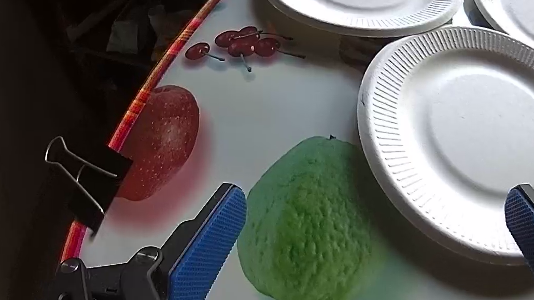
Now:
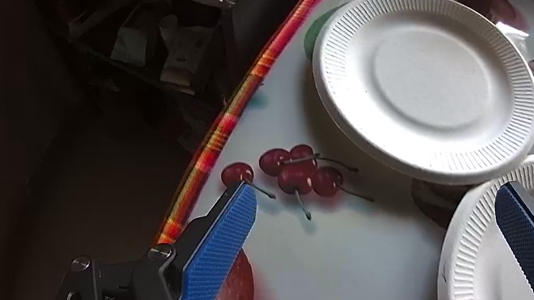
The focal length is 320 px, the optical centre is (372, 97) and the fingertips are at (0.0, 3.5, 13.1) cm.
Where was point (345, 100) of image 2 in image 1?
out of view
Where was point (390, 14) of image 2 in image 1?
out of view
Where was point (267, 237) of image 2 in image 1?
[214, 86]
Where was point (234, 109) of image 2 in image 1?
[200, 15]
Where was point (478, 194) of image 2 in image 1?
[397, 44]
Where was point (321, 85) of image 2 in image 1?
out of view
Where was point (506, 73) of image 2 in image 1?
out of view
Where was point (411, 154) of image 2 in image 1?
[339, 20]
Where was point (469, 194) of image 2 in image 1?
[388, 44]
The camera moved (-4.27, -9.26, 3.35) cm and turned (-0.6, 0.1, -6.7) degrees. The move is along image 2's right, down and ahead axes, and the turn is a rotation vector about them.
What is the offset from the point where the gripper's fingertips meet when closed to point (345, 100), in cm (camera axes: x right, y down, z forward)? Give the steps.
In image 1: out of view, so can't triangulate
Depth by eye: about 19.7 cm
Right of the camera = (x - centre x) * depth / focal length = (345 - 372) * 19.7 / 320 = -1.7 cm
Down from the camera = (y - centre y) * depth / focal length = (100 - 97) * 19.7 / 320 = 0.2 cm
Offset = (right, down, depth) - fingertips = (-1.7, 0.2, 19.7) - (0.0, 3.5, 13.1) = (-1.7, -3.3, 6.6) cm
Between the fingers? no
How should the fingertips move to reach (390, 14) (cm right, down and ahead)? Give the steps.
In image 1: out of view, so can't triangulate
Depth by eye: about 26.0 cm
Right of the camera: about 1.5 cm
Down from the camera: about -6.9 cm
Offset = (right, down, depth) - fingertips = (1.5, -6.9, 26.0) - (0.0, 3.5, 13.1) = (1.5, -10.4, 12.9) cm
Between the fingers? no
